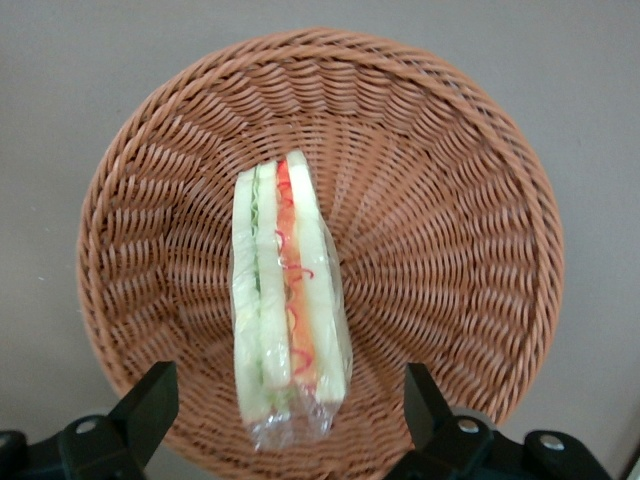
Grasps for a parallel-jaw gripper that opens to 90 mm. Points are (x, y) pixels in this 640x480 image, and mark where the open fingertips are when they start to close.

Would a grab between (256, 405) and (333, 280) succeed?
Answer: No

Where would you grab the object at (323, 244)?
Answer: [[214, 329], [357, 288]]

